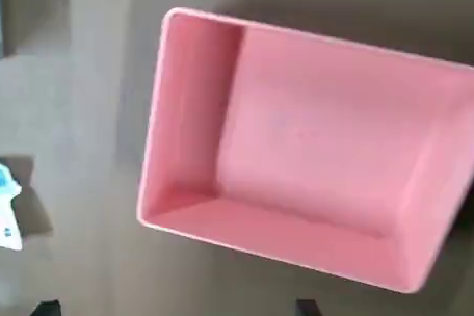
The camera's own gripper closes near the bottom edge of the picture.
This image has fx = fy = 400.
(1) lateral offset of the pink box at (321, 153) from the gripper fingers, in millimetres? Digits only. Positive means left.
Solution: -153
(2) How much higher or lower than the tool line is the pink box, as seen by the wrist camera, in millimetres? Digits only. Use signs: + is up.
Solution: 26
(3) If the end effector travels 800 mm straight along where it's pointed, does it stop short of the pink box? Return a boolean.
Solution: false
